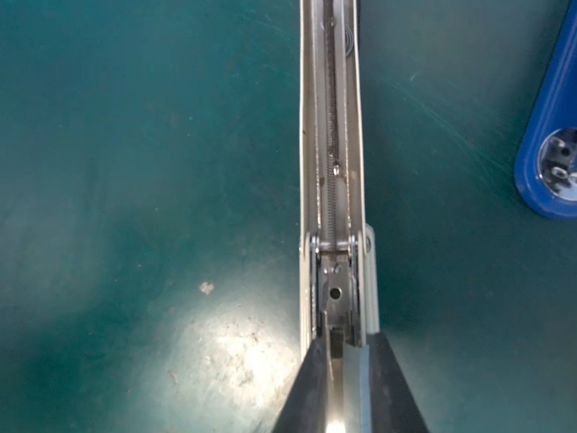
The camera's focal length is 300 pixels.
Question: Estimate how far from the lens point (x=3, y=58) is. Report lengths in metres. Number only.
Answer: 0.166

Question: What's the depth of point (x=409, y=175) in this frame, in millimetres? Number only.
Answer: 125

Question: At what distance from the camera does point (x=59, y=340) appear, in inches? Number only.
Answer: 6.4

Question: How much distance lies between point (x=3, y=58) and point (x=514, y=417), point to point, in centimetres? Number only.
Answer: 27.9

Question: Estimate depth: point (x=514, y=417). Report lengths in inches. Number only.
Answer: 4.7

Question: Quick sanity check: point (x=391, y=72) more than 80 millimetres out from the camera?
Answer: yes

